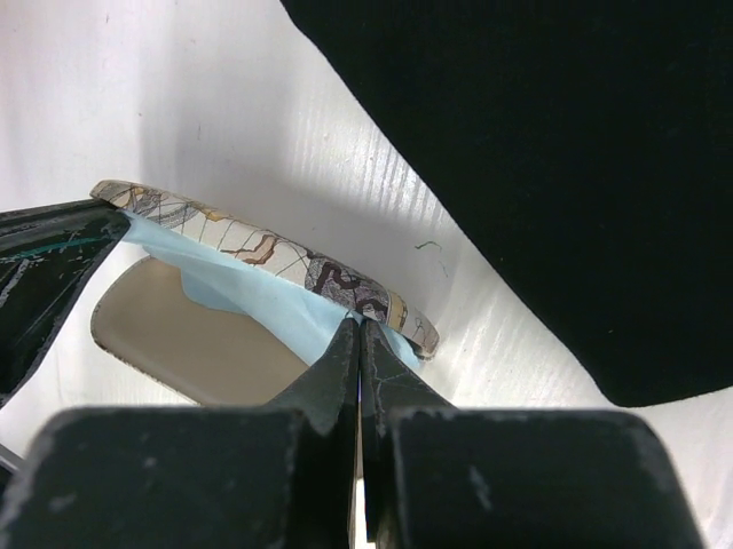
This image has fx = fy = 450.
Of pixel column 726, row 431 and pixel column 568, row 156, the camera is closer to pixel column 568, row 156.
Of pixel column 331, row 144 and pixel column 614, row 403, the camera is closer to pixel column 614, row 403.
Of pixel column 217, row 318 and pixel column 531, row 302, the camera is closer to pixel column 531, row 302.
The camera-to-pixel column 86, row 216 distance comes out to 16.6 centimeters.
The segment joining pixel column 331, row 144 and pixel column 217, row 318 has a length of 9.6 centimeters.
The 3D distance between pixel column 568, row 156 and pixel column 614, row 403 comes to 8.6 centimeters.
